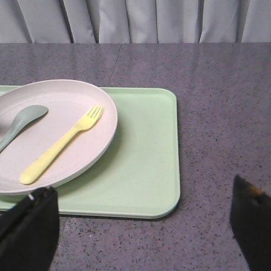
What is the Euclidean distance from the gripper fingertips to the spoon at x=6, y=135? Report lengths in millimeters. 366
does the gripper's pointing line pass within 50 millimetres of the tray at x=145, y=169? No.
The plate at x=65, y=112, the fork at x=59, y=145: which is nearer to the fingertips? fork
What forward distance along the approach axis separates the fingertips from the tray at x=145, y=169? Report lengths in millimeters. 227
